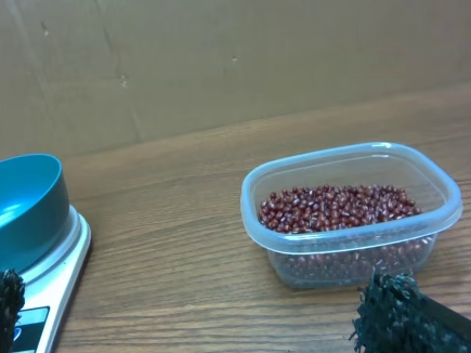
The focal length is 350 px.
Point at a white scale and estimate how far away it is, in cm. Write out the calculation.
Pixel: (50, 277)
Edges: (21, 275), (70, 292)
Size in the image = √((70 − 21)² + (292 − 275)²) = 52 px
Actual size ≈ 5.1 cm
Distance from the camera = focal length × actual size ÷ size in the image = 350 × 5.1 ÷ 52 = 34.3 cm
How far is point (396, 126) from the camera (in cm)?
49.2
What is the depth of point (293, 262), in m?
0.270
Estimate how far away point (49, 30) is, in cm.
56.7
